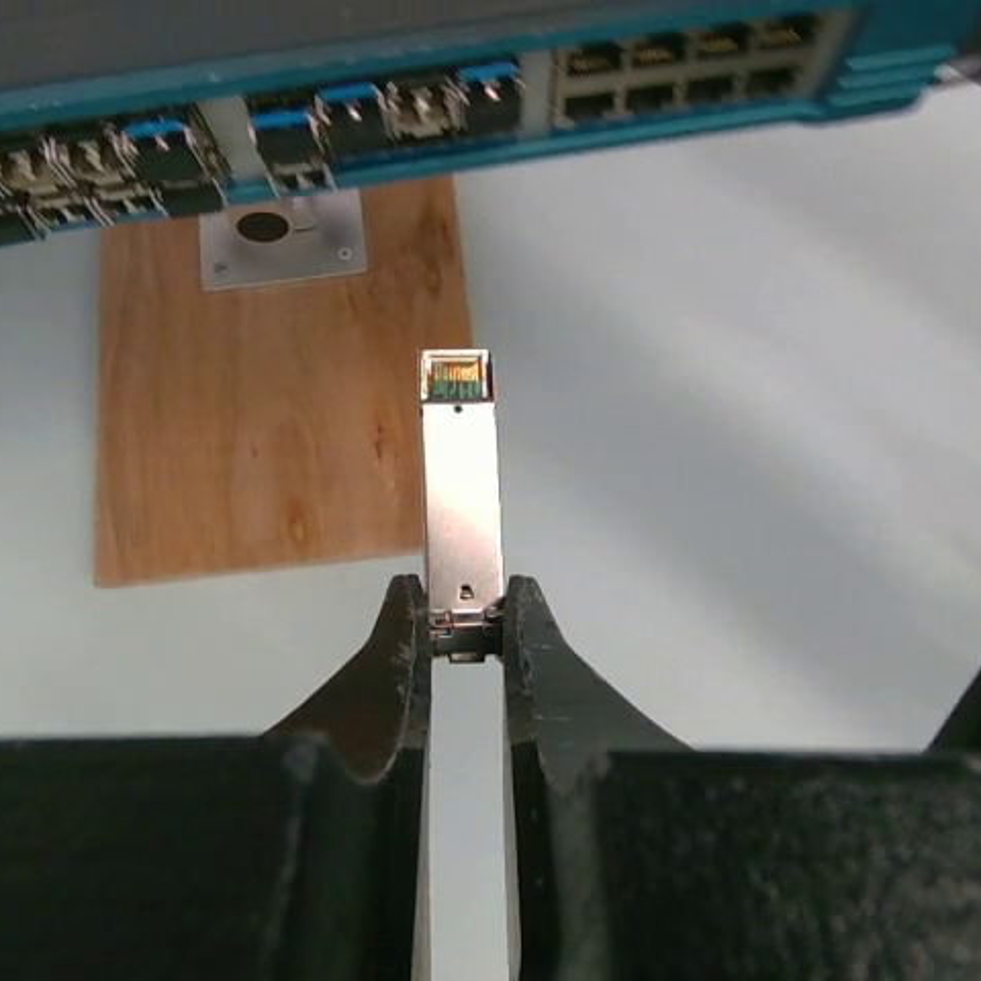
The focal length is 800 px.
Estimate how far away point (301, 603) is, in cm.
43.6
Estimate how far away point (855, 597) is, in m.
0.442
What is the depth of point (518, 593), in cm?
12.8
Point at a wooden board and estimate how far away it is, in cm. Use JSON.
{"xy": [260, 430], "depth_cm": 45.1}
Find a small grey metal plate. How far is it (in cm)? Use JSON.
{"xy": [323, 246], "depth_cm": 47.6}
